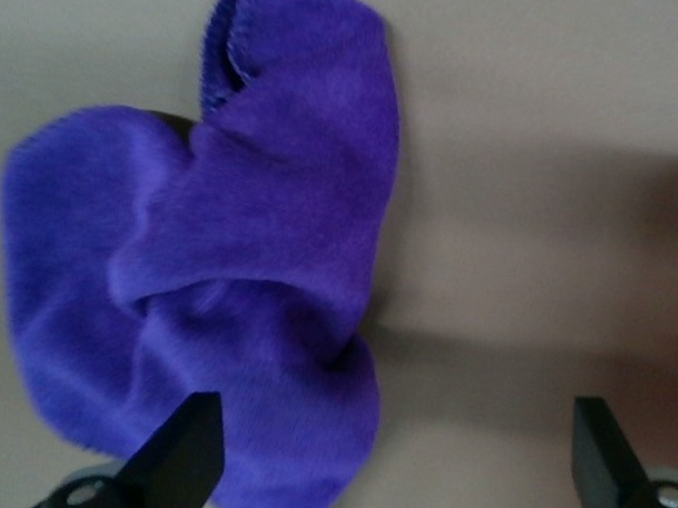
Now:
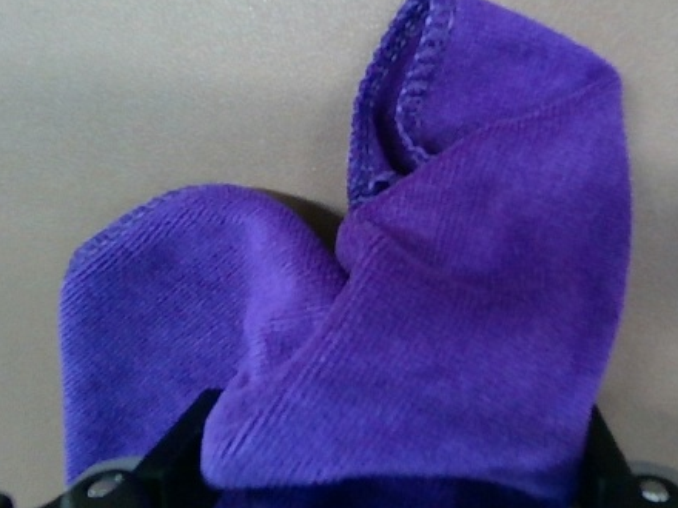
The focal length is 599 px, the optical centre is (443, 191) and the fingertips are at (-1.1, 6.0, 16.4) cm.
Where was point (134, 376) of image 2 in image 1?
[58, 244]
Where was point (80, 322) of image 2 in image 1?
[16, 202]
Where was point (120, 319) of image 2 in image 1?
[46, 201]
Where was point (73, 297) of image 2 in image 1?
[9, 183]
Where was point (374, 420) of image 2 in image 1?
[216, 242]
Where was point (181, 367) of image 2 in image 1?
[92, 238]
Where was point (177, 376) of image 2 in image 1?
[90, 245]
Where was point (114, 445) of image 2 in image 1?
[43, 297]
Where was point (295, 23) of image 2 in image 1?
out of view
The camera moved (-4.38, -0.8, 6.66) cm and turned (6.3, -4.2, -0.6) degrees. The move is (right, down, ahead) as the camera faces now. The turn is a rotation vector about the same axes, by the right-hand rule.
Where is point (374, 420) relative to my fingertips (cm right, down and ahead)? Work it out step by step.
Match in image 1: (216, 242)
Lens distortion: small
Without the rotation = (216, 242) rotated by (-6.3, 4.2, 0.6) degrees = (261, 305)
Shift in y = 305 − 420 = -115 px
Pixels from centre = 305 − 191 = 114 px
Depth = (focal length × move down − pixels from centre × move ahead) / shift = (599 × (-0.8) − 114 × 6.66) / (-115) = (-479.2 − 759.24) / (-115) = -1238.44 / (-115) = 10.8 cm
Right of the camera = (x − centre x) × depth / focal length = (374 − 443) × 10.8 / 599 = -1.2 cm
Down from the camera = (y − centre y) × depth / focal length = (420 − 191) × 10.8 / 599 = 4.1 cm
Offset = (right, down, depth) − fingertips = (-1.2, 4.1, 10.8) − (-1.1, 6.0, 16.4) = (-0.1, -1.9, -5.6) cm
Between the fingers? no
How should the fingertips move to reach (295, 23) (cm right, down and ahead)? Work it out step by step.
Match in image 1: out of view, so can't triangulate
Depth ≈ 14.4 cm
Right of the camera = (x − centre x) × depth / focal length = (295 − 443) × 14.4 / 599 = -3.6 cm
Down from the camera = (y − centre y) × depth / focal length = (23 − 191) × 14.4 / 599 = -4.0 cm
Offset = (right, down, depth) − fingertips = (-3.6, -4.0, 14.4) − (-1.1, 6.0, 16.4) = (-2.5, -10.0, -2.0) cm
Between the fingers? no
